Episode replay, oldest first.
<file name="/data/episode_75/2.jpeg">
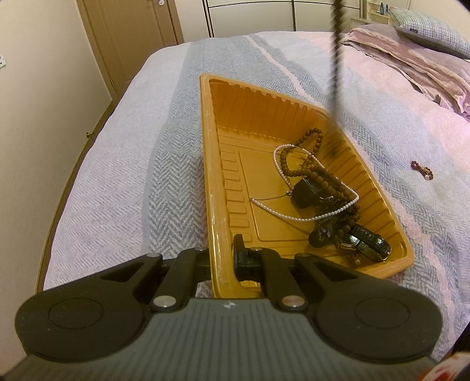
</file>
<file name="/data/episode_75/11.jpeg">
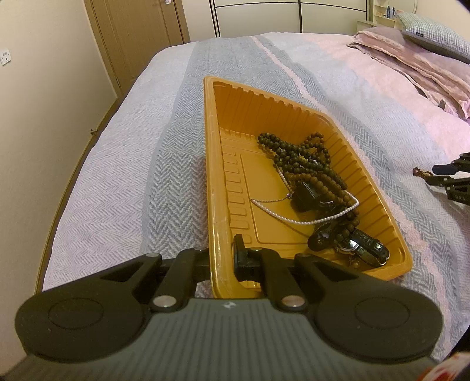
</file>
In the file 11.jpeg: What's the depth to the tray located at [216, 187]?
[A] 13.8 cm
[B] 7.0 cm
A
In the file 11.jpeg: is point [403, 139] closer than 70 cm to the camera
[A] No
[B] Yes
B
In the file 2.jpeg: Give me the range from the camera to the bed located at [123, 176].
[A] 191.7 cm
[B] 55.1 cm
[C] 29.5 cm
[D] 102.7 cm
C
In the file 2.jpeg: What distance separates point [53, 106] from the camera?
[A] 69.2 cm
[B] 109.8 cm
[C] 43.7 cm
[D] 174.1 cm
B
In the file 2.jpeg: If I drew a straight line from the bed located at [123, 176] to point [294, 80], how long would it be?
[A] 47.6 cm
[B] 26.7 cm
A
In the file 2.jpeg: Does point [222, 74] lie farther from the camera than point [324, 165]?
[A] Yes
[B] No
A
